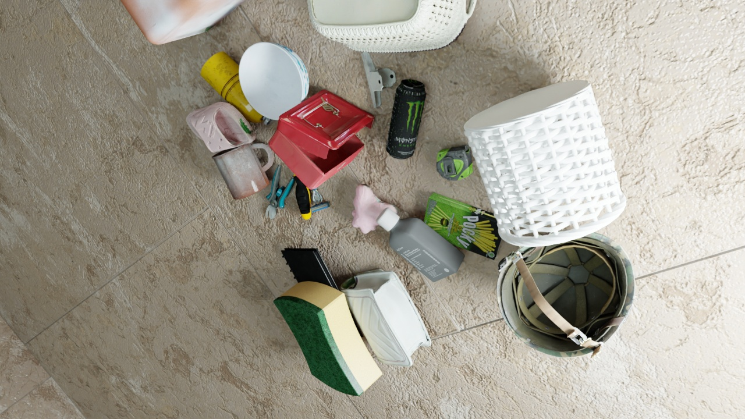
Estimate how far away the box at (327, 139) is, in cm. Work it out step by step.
Edges: (295, 175), (366, 111)
Real size parallel to the image plane: about 17.7 cm
Size in pixels = sqrt((366 - 295)^2 + (175 - 111)^2) = 96 px
Focal length: about 530 px
Depth = focal length * real size / size in pixels = 530 * 17.7 / 96 = 97.7 cm
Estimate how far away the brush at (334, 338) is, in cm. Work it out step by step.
Edges: (299, 282), (359, 395)
Real size parallel to the image plane: about 28.9 cm
Size in pixels = sqrt((359 - 299)^2 + (395 - 282)^2) = 128 px
Depth = focal length * real size / size in pixels = 530 * 28.9 / 128 = 119.7 cm
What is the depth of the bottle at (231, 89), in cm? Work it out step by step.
Edges: (207, 59), (269, 122)
Real size parallel to the image plane: about 17.8 cm
Size in pixels = sqrt((269 - 207)^2 + (122 - 59)^2) = 88 px
Depth = focal length * real size / size in pixels = 530 * 17.8 / 88 = 107.2 cm
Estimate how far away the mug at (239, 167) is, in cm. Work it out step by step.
Edges: (223, 179), (274, 154)
Real size parallel to the image plane: about 12.3 cm
Size in pixels = sqrt((274 - 223)^2 + (179 - 154)^2) = 57 px
Depth = focal length * real size / size in pixels = 530 * 12.3 / 57 = 114.4 cm
